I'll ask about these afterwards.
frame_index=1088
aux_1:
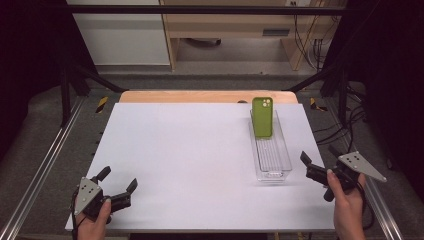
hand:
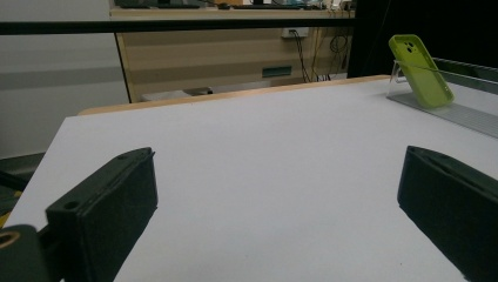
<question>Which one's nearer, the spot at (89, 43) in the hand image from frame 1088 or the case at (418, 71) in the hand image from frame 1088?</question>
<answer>The case at (418, 71) in the hand image from frame 1088.</answer>
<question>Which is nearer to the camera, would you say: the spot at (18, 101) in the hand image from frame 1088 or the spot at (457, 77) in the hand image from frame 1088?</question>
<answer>The spot at (457, 77) in the hand image from frame 1088.</answer>
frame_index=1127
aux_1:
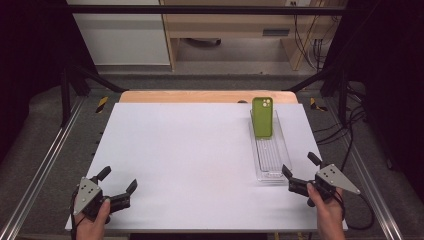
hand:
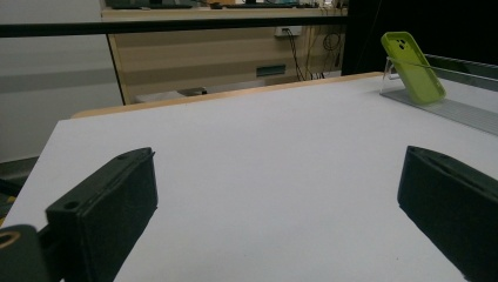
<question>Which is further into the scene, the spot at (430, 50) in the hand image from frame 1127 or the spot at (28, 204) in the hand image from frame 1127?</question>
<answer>The spot at (430, 50) in the hand image from frame 1127.</answer>
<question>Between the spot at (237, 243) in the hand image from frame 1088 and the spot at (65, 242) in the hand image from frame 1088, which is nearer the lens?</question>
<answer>The spot at (65, 242) in the hand image from frame 1088.</answer>
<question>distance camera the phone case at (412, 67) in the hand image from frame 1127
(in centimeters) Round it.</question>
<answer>43 centimeters.</answer>
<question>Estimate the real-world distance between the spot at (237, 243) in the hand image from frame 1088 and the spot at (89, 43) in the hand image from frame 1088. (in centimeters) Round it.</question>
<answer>137 centimeters.</answer>
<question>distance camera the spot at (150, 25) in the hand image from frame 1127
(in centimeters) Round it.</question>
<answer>101 centimeters.</answer>
